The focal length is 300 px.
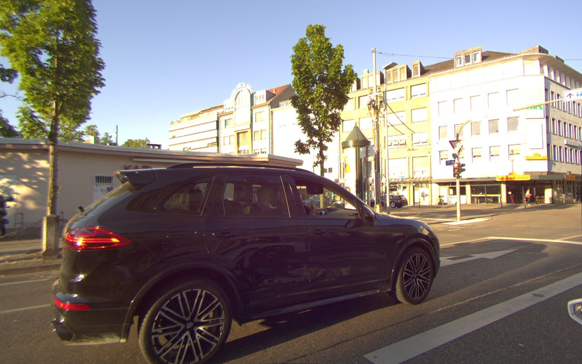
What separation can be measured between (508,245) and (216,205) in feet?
27.3

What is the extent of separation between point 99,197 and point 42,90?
7.16 m

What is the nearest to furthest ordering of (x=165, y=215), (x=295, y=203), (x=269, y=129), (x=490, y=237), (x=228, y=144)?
1. (x=165, y=215)
2. (x=295, y=203)
3. (x=490, y=237)
4. (x=269, y=129)
5. (x=228, y=144)

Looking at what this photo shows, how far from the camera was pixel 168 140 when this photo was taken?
71246 mm

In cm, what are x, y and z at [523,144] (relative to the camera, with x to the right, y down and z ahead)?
(2608, -436, 3379)

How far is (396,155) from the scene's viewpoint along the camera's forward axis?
1644 inches

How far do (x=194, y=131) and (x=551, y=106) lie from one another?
200 ft

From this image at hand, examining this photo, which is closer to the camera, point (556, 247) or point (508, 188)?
point (556, 247)

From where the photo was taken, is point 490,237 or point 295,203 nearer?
point 295,203

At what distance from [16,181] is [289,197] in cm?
1576

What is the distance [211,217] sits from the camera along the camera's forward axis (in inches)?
106

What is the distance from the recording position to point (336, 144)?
46.8 metres

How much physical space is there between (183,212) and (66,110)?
8.52 metres

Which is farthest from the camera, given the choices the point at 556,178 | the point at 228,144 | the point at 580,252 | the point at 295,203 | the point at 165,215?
the point at 228,144

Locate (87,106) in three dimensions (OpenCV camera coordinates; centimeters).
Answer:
(-562, -204, 817)

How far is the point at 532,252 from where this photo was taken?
7.08 meters

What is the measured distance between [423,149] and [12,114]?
4053cm

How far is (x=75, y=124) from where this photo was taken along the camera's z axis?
28.0 feet

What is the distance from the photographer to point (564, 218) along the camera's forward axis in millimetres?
15045

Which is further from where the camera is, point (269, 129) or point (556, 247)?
point (269, 129)

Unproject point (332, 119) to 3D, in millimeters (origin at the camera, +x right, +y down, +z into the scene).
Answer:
(1592, -2510, 12049)

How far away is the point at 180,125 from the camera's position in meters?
68.8

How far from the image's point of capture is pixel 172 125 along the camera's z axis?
70.7 metres
